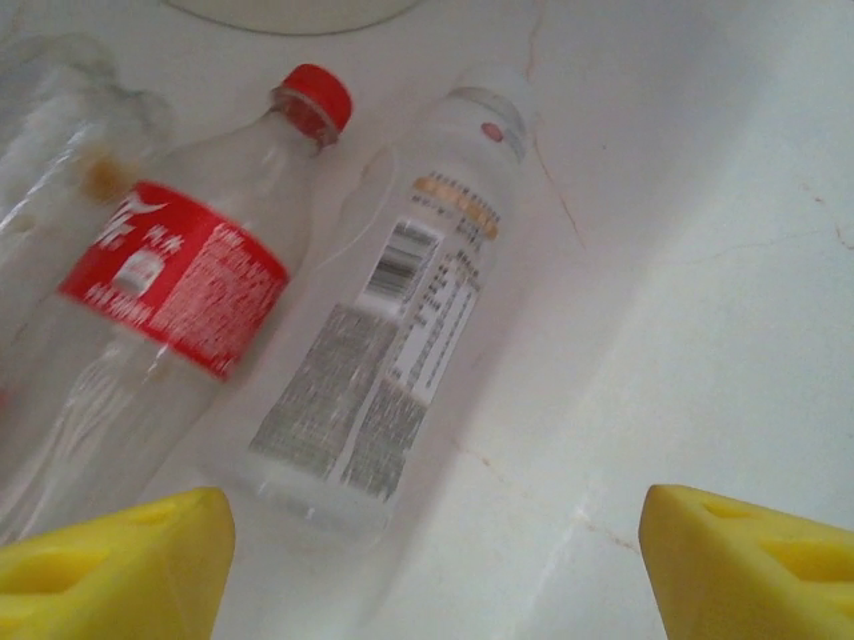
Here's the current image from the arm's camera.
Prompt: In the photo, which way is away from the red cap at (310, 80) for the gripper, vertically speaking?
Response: down

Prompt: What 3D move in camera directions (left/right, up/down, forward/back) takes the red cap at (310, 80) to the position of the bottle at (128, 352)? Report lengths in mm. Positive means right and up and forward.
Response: -43, -105, -50

